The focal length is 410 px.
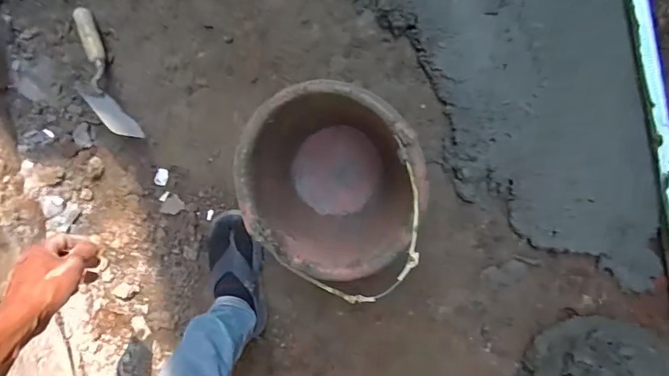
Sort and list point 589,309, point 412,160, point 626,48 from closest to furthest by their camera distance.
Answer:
point 412,160 → point 626,48 → point 589,309

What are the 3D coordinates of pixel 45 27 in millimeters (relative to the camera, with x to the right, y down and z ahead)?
(-601, -333, 859)

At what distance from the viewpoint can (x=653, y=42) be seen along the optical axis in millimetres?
684

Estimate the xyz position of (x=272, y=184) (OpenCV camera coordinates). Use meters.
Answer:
(-0.102, -0.005, 0.674)

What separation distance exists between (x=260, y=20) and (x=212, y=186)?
339 mm

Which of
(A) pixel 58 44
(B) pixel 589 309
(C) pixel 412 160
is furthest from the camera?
(A) pixel 58 44

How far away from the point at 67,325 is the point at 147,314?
163 mm

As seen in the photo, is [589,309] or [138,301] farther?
[138,301]

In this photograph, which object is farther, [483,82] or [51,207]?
[51,207]

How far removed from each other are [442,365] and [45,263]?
70.3 cm

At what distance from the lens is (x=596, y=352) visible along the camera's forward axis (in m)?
0.715

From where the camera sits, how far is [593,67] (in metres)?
0.717

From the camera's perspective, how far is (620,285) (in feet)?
2.527

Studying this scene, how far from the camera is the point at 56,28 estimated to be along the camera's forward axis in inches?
33.90

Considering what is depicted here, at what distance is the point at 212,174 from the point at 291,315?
1.106ft

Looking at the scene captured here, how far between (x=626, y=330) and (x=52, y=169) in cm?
115.9

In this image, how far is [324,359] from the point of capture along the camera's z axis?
867 millimetres

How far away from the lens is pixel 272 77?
2.660ft

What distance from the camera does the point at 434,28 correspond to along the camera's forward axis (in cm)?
73.6

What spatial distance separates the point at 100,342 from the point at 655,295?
113.1cm

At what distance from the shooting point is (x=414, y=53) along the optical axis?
76.0 centimetres

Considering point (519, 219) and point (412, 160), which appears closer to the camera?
point (412, 160)

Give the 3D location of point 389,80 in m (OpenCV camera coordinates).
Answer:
(0.104, -0.204, 0.784)
